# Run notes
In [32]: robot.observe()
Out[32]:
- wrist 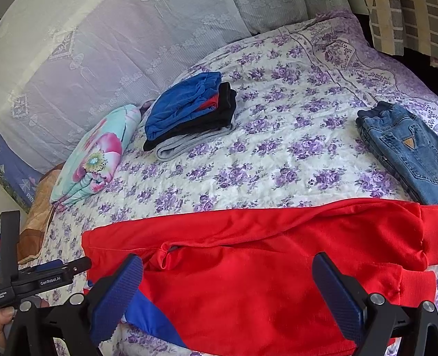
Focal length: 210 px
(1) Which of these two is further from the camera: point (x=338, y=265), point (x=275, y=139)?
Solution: Point (x=275, y=139)
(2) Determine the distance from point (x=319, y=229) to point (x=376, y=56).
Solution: Roughly 0.574 m
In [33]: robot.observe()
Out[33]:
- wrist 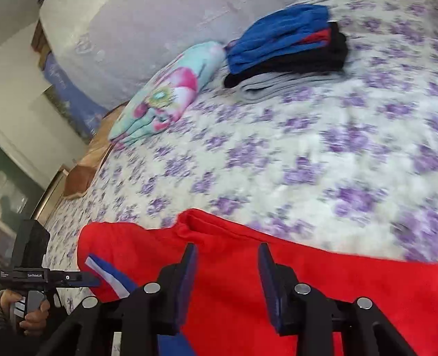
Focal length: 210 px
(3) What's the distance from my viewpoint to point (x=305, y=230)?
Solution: Roughly 0.184 m
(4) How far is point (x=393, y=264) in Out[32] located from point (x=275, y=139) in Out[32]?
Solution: Roughly 0.342 m
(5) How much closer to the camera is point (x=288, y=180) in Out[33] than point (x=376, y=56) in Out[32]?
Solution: 0.184 m
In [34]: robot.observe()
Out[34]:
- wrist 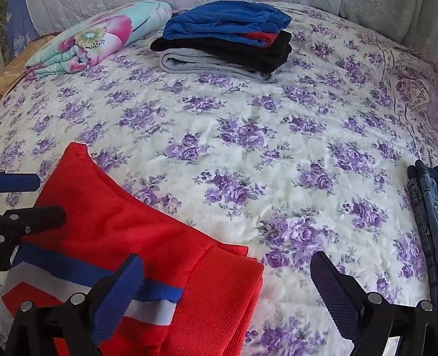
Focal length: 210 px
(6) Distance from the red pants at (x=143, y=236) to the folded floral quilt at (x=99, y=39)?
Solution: Roughly 0.556 m
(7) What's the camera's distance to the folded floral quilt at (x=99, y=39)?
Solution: Roughly 0.401 m
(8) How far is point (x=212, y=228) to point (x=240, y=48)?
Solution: Roughly 0.326 m
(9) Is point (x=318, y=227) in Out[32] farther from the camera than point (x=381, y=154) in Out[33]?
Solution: Yep
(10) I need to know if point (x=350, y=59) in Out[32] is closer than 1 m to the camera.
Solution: Yep
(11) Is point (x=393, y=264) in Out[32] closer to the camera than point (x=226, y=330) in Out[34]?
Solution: Nope
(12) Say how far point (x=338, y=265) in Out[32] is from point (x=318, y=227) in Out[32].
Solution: Roughly 0.063 m
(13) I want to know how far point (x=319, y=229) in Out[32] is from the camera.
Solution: Roughly 0.257 m
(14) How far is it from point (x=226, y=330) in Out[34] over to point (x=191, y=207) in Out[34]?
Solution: Roughly 0.124 m
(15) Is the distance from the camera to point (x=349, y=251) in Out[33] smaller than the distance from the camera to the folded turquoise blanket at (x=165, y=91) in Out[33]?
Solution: Yep
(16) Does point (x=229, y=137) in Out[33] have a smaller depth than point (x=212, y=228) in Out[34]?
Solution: Nope
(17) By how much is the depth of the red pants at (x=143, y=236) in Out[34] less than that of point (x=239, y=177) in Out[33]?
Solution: 0.167 m
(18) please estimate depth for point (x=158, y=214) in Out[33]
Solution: Roughly 0.357 m
